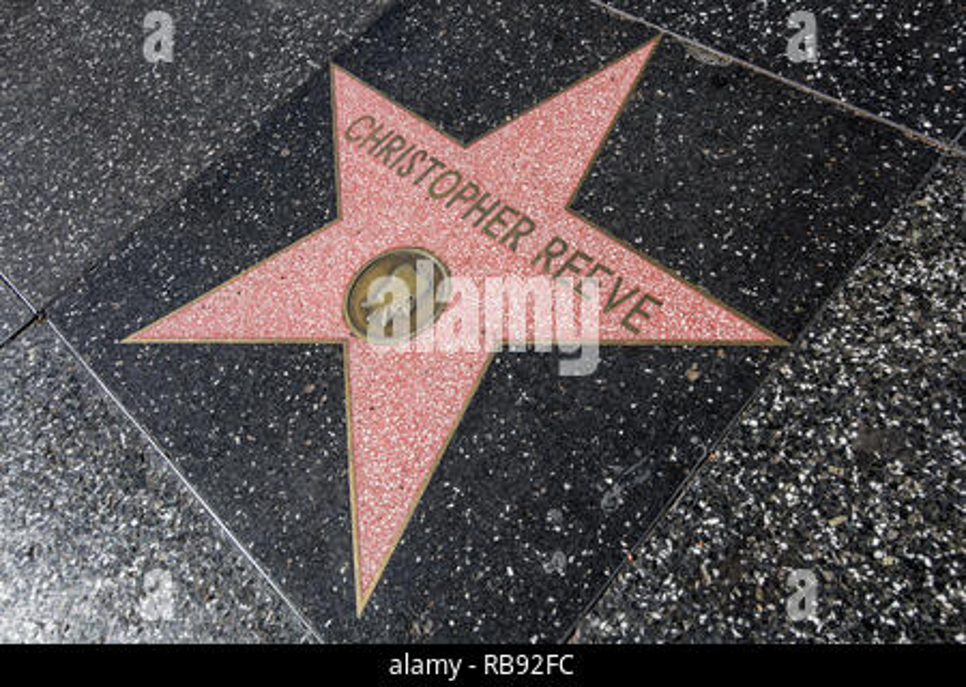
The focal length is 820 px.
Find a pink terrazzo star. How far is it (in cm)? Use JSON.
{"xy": [475, 247], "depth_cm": 101.4}
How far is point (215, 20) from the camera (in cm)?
135.1
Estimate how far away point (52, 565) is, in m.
0.938
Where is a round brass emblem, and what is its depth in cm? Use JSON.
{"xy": [396, 295], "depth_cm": 100.4}
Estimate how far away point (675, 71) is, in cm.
108.5
